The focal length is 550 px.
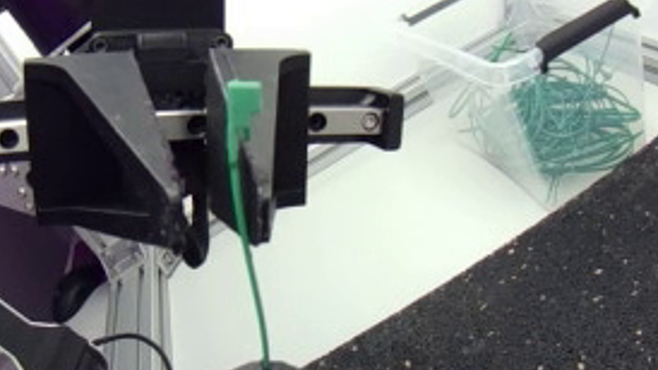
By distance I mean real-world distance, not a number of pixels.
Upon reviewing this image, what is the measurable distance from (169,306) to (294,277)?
0.189m

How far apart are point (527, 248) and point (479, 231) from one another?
7.3 centimetres

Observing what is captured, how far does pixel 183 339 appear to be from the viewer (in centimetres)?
61.8

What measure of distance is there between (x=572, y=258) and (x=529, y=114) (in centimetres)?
12.8

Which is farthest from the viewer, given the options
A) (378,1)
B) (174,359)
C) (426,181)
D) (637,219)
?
(378,1)

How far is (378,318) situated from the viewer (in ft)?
1.651

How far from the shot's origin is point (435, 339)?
436mm

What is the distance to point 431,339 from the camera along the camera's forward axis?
1.436 feet

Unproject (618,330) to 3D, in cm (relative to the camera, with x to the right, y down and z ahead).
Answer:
(21.8, 10.2, 35.5)

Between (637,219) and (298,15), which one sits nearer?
(637,219)

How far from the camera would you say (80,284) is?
0.830m

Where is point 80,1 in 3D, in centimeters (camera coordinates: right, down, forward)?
(-10.2, -7.9, 20.3)

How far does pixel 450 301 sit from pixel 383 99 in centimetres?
31.3

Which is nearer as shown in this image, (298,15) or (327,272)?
(327,272)

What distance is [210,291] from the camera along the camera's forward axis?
0.678m

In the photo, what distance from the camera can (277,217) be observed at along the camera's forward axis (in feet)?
2.454

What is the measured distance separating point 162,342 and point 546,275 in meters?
0.429

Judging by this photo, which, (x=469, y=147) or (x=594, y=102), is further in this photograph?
(x=469, y=147)

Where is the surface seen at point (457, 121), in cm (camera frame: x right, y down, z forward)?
(15.4, -7.7, 63.9)

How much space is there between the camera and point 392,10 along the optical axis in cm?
77.5

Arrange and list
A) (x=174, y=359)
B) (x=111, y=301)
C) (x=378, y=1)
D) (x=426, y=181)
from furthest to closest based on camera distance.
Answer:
1. (x=378, y=1)
2. (x=111, y=301)
3. (x=426, y=181)
4. (x=174, y=359)

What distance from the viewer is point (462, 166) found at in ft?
2.104

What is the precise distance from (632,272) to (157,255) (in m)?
0.607
